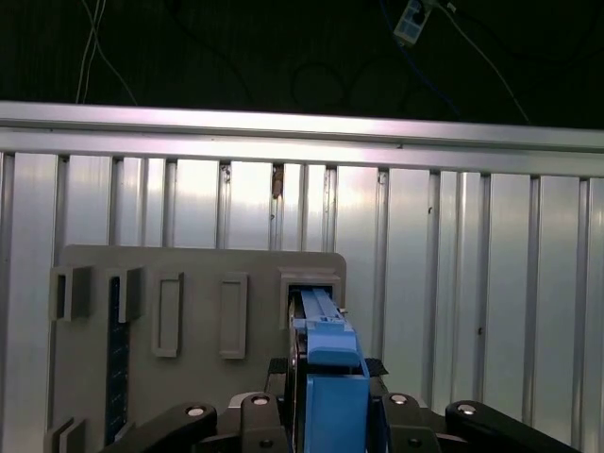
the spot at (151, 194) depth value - 280 millimetres.
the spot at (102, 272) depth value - 268 millimetres.
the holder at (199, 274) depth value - 270 millimetres.
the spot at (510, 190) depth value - 290 millimetres.
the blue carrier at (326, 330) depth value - 139 millimetres.
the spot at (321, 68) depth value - 1112 millimetres.
